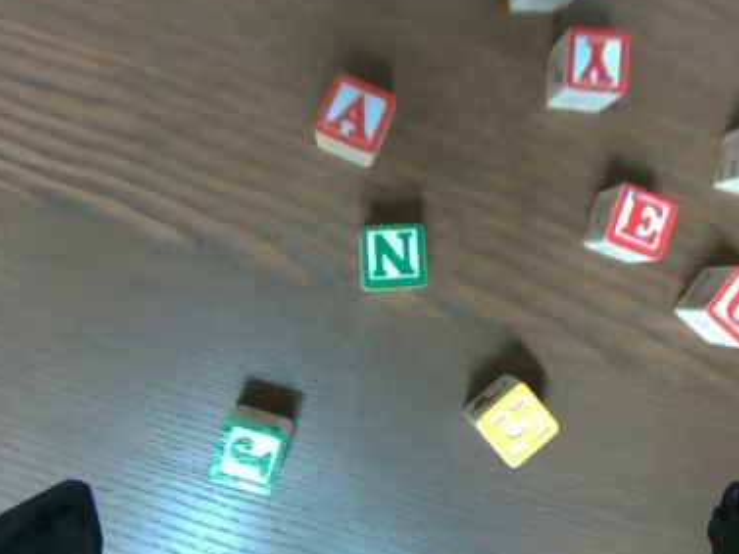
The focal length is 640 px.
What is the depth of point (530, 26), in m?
0.330
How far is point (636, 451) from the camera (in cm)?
33.7
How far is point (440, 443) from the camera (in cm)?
32.8
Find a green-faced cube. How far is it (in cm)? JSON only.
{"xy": [253, 439], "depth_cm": 29.0}
